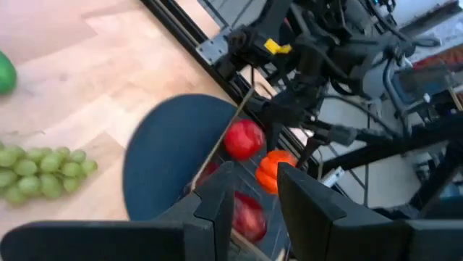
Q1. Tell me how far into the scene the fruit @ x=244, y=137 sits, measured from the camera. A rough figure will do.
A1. That's 46 cm.

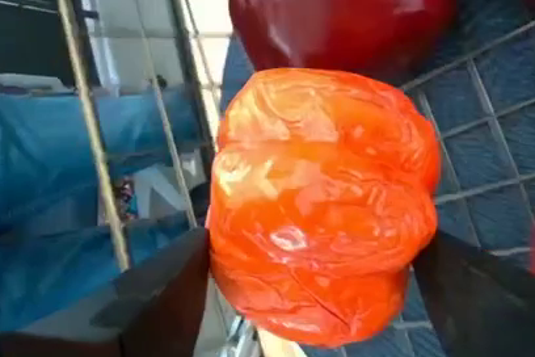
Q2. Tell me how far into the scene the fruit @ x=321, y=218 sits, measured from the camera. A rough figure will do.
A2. That's 9 cm.

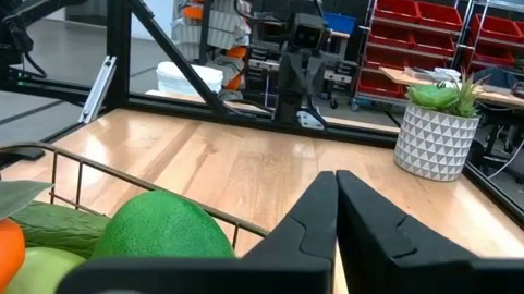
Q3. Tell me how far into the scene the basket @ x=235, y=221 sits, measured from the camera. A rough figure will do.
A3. That's 21 cm.

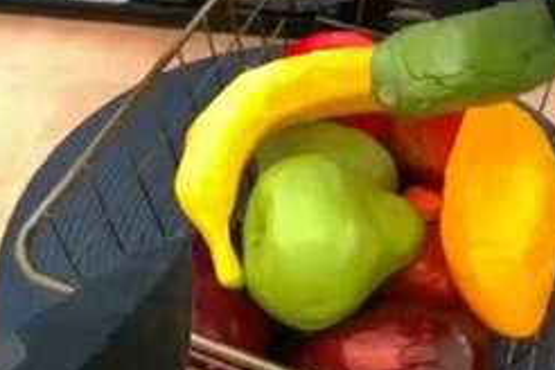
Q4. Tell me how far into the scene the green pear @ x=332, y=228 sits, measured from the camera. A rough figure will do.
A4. That's 30 cm.

